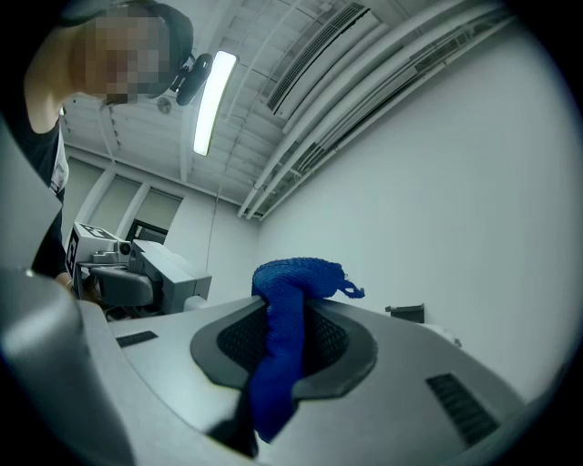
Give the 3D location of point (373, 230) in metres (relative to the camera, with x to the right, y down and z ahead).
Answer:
(0.535, 0.014, 0.796)

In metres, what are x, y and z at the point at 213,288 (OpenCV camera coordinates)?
(-1.137, 0.912, 1.818)

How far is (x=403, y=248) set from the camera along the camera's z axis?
0.604m

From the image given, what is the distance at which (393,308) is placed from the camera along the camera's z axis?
0.482 metres

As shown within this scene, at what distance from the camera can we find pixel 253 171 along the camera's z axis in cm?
201.8

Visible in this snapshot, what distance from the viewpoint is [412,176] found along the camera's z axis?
2.071 ft

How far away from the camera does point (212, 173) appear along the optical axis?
201.3 cm

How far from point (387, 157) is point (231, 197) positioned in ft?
7.850

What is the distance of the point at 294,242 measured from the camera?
1.517 m

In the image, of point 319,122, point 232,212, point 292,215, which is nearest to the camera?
point 319,122

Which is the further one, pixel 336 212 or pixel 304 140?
pixel 304 140

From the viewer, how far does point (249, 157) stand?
1.800m

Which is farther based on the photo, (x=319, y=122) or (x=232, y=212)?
(x=232, y=212)

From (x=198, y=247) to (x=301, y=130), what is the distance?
2.123m

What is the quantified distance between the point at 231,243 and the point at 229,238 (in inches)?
3.66

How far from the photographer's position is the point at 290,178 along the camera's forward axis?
6.898ft

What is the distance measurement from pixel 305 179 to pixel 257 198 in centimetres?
95.1

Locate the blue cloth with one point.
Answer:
(293, 278)
